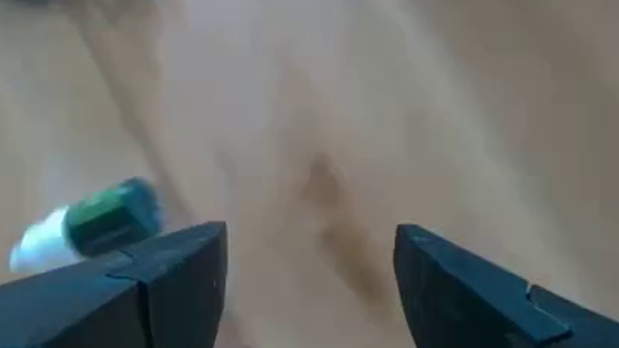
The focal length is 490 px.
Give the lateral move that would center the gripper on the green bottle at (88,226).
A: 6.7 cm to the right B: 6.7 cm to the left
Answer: B
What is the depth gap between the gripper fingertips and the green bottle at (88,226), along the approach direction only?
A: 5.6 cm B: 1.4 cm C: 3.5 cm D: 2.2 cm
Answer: C
